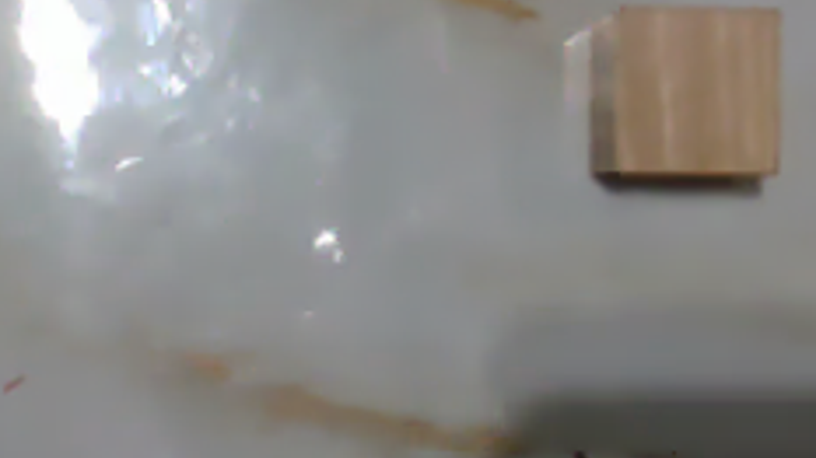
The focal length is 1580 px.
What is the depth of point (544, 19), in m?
0.31
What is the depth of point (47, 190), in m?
0.31
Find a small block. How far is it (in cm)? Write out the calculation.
Pixel: (688, 92)
Edge pixels: (686, 8), (686, 180)
Size in the image = 180 - 8 = 172 px
True size: about 3.1 cm
Distance from the camera = focal length * true size / size in the image = 1580 * 3.1 / 172 = 28.5 cm
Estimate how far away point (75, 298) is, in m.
0.31
